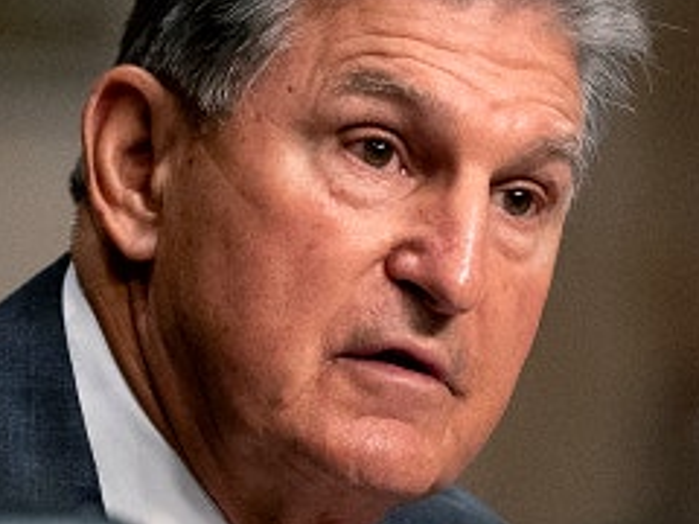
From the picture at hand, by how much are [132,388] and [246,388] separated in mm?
211

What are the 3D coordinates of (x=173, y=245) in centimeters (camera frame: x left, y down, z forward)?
(12, -1, 420)

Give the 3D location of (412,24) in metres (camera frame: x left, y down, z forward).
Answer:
(-0.04, -0.15, 4.08)

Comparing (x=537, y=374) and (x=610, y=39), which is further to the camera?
(x=537, y=374)

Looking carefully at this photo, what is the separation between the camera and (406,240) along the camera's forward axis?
403cm

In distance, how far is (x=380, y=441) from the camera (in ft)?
13.2

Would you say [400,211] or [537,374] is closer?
[400,211]

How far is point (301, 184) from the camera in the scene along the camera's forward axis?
4.06m

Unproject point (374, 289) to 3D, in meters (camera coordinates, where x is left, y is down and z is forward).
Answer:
(-0.02, 0.02, 4.02)

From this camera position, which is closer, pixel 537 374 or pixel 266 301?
pixel 266 301

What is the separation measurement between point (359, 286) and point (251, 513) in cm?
26

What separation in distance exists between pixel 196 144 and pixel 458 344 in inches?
9.4

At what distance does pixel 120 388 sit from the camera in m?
4.27

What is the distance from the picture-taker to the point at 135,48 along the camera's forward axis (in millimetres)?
4337

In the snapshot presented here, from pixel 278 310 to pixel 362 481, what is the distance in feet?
0.41

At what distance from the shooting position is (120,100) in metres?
4.31

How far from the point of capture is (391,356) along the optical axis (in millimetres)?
4051

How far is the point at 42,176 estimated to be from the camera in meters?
12.6

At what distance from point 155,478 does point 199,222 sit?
190mm

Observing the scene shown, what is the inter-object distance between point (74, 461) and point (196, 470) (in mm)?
117

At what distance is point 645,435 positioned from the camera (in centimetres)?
1420
